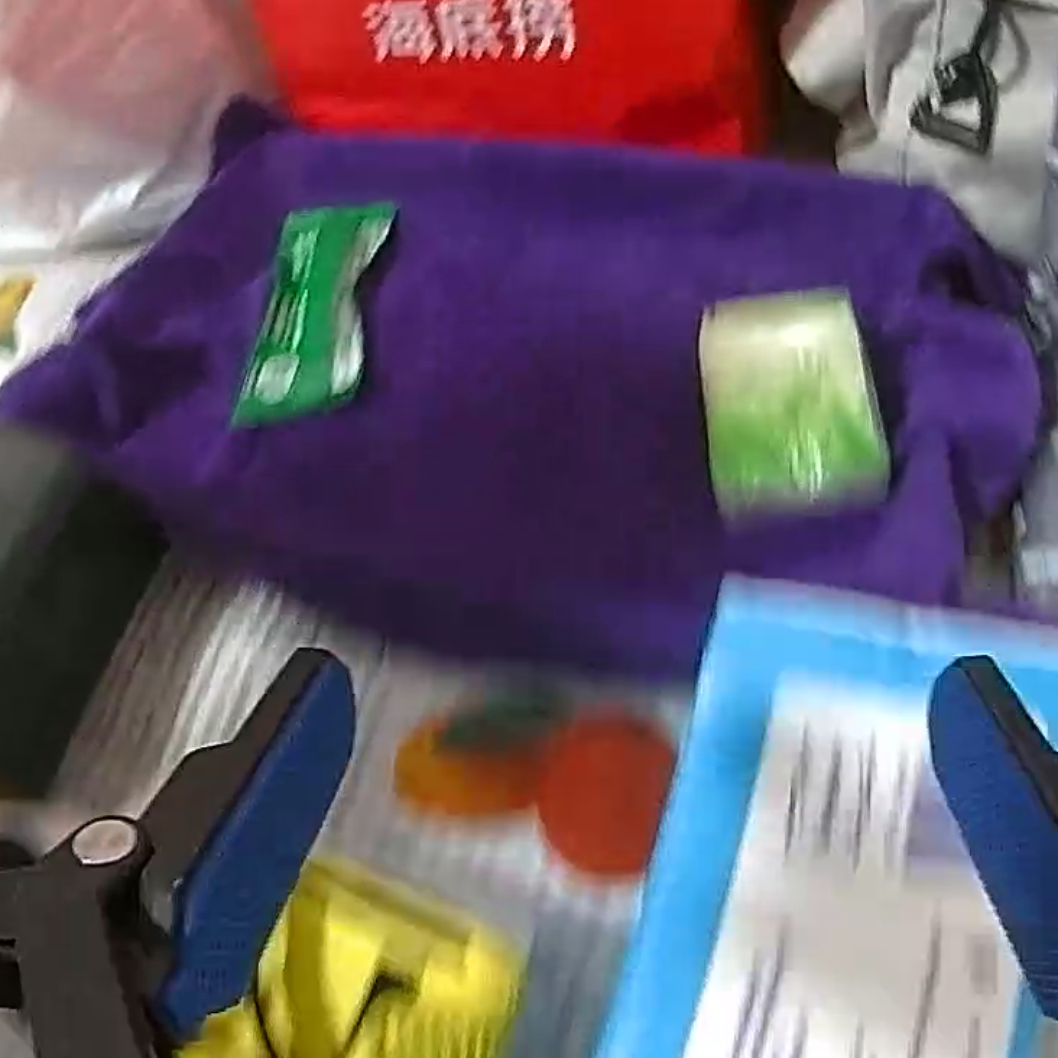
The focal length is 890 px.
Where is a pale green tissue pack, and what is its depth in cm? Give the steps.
Pixel: (791, 398)
Endpoints: (704, 414), (877, 395)
Size in the image = √((877 − 704)² + (414 − 395)²) = 174 px
Physical size ≈ 5.5 cm
Distance = focal length × physical size / size in the image = 890 × 5.5 / 174 = 28.1 cm
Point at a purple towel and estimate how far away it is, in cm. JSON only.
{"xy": [509, 429], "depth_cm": 31.1}
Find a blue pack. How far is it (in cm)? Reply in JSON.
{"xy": [810, 961], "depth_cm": 15.1}
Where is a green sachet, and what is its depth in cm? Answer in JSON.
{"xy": [314, 320], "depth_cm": 34.7}
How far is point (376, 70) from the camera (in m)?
0.366
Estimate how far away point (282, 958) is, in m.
0.172
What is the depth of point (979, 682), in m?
0.101
